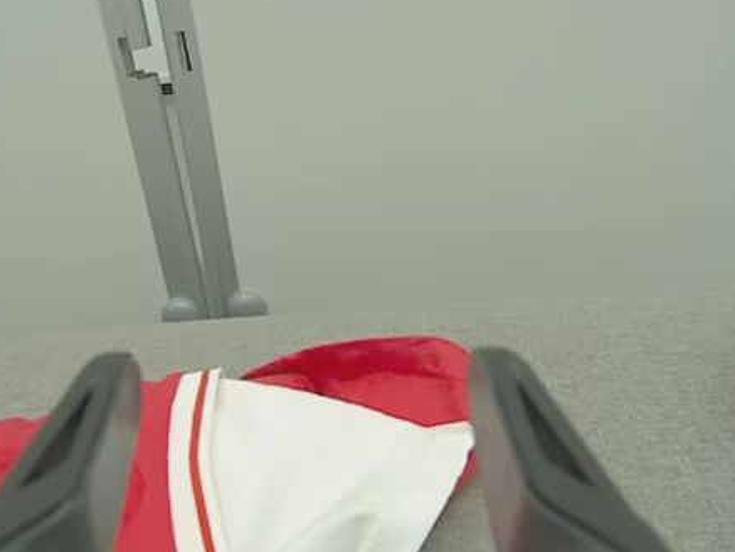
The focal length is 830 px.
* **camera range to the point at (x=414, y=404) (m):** 0.359
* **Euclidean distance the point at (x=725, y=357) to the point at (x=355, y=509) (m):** 0.227
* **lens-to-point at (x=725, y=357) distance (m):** 0.423
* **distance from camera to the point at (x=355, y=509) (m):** 0.285
